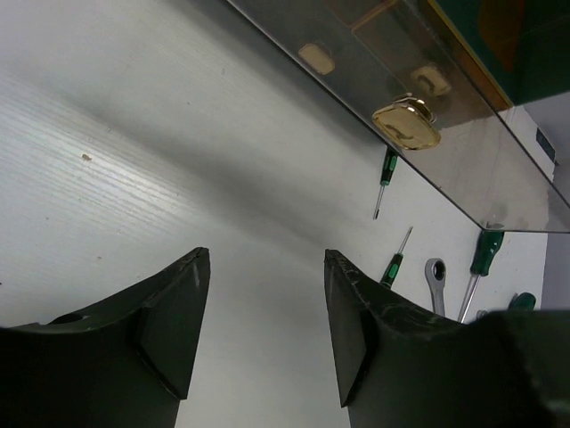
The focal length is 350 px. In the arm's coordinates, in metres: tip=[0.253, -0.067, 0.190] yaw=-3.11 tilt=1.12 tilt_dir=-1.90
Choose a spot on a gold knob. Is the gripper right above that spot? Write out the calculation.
Gold knob: pixel (408, 123)
Spot straight below the gripper: (147, 256)
Gap right in the image ~ 0.079 m
Gap up in the image ~ 0.072 m
Image right, in the arm's axes = (cos(yaw), sin(yaw)) = (cos(-3.11), sin(-3.11)) = (-1.000, -0.032)
Image up, in the arm's axes = (-sin(yaw), cos(yaw)) = (0.032, -1.000)
Move = gap right * image right + gap up * image up = 0.079 * (-1.000, -0.032) + 0.072 * (0.032, -1.000) = (-0.077, -0.075) m
Goal = tip + move = (0.253, -0.067) + (-0.077, -0.075) = (0.176, -0.142) m
Length of the move = sqrt((-0.077)**2 + (-0.075)**2) = 0.107 m
Lined up (within 0.02 m)? 0.107 >= 0.02, so no
